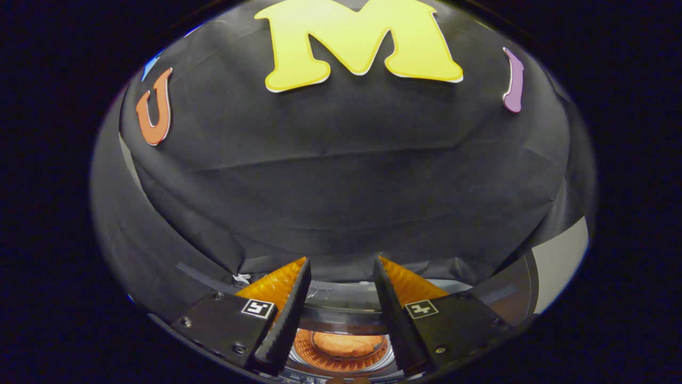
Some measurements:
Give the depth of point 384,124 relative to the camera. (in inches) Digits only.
11.7

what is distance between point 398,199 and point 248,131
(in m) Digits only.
0.420

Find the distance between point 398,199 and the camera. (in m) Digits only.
0.453

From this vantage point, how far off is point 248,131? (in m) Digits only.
0.301

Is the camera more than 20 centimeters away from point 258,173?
yes

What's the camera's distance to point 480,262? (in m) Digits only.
0.601

